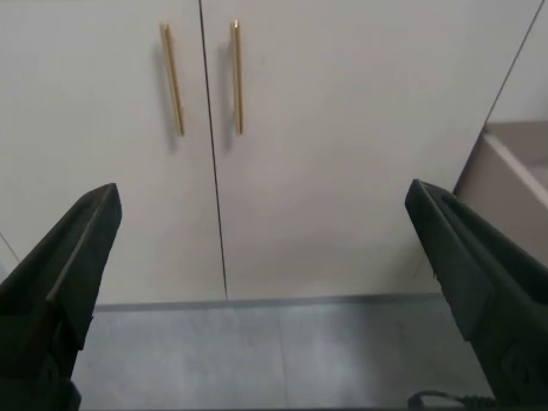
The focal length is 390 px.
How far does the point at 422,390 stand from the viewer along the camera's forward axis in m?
0.832

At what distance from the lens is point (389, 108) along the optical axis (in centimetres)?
55.6

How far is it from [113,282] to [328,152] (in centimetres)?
49.3

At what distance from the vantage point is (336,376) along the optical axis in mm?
840

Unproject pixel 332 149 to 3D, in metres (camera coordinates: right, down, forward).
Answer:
(0.085, -0.084, 0.591)

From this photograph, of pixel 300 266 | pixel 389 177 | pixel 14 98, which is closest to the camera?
pixel 14 98

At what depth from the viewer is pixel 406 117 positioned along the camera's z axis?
57.1 centimetres

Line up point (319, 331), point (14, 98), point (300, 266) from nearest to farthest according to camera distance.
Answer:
point (14, 98) < point (300, 266) < point (319, 331)

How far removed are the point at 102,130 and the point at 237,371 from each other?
1.930 feet

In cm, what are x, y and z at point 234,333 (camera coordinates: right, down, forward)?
(-9.5, 30.0, 89.0)

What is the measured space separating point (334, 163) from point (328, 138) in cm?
4.9

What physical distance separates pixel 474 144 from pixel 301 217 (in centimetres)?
29.1

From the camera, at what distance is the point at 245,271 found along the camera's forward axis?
773mm

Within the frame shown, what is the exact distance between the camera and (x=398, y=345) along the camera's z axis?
898mm

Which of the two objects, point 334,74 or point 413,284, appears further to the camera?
point 413,284

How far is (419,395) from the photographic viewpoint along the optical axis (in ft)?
2.674

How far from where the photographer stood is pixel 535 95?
0.576 metres

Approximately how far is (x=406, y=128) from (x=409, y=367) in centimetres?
55.6

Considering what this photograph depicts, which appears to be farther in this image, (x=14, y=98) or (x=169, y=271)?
(x=169, y=271)

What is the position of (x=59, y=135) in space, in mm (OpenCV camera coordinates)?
(-301, -99, 511)

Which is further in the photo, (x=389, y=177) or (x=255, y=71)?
(x=389, y=177)

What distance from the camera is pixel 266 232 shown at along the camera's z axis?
27.52 inches

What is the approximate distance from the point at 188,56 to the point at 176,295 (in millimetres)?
514
